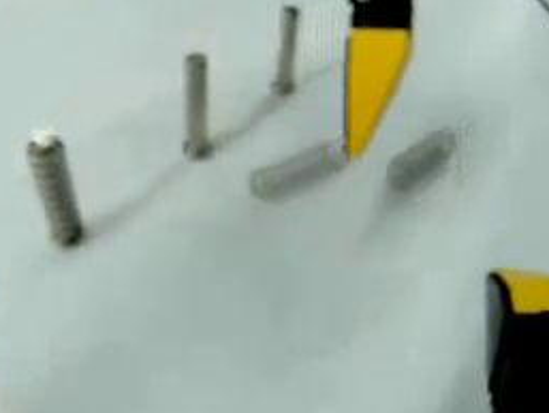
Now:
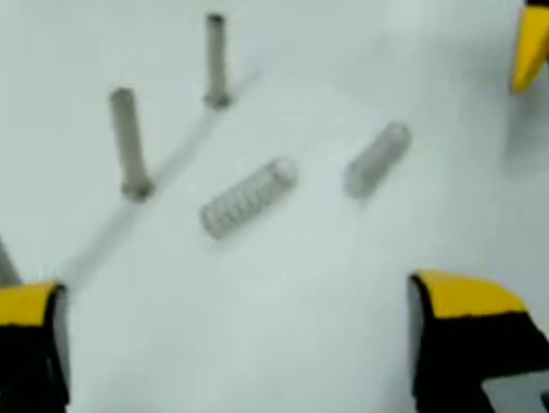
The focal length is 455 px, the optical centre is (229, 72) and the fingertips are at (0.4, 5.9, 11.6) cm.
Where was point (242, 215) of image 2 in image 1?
[288, 187]
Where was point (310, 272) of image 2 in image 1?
[343, 246]
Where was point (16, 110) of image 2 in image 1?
[93, 67]
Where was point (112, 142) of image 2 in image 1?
[181, 99]
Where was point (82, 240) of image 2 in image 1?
[138, 185]
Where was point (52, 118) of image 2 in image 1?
[127, 78]
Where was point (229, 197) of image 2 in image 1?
[279, 169]
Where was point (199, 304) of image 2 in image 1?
[236, 256]
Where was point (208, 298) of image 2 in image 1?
[245, 252]
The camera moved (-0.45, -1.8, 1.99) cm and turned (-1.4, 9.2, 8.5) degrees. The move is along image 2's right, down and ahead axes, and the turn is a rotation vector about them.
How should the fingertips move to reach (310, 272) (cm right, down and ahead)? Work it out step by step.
Same point in image 1: (343, 246)
Lens distortion: too large to triangulate
Depth by eye: about 17.7 cm
Right of the camera: about 3.4 cm
Down from the camera: about 8.4 cm
From the fingertips = (right, down, depth) - fingertips = (3.4, 8.4, 17.7) - (0.4, 5.9, 11.6) = (3.0, 2.5, 6.1) cm
Between the fingers? no
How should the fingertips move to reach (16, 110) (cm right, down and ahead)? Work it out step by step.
Same point in image 1: (93, 67)
Lens distortion: too large to triangulate
Depth by eye: about 27.6 cm
Right of the camera: about -14.1 cm
Down from the camera: about 2.5 cm
From the fingertips = (right, down, depth) - fingertips = (-14.1, 2.5, 27.6) - (0.4, 5.9, 11.6) = (-14.5, -3.4, 16.0) cm
Between the fingers? no
